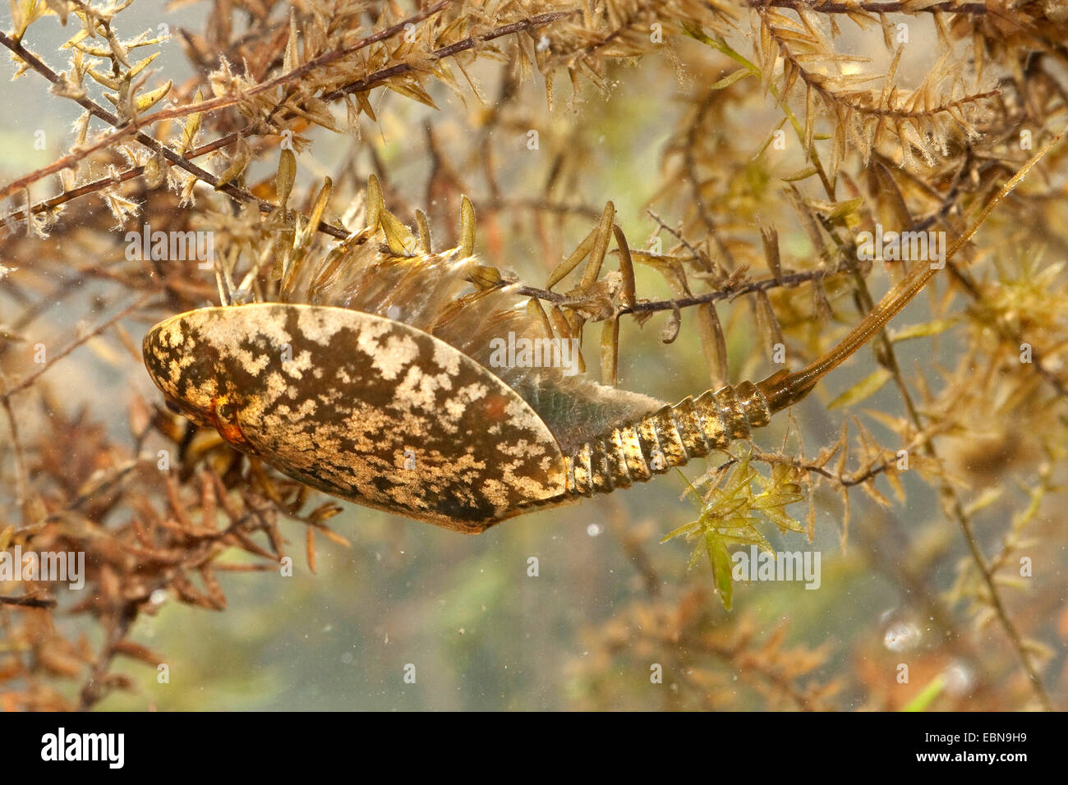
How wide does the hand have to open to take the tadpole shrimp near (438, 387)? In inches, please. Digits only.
0.8
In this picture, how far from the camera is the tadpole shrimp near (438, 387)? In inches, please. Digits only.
2.3
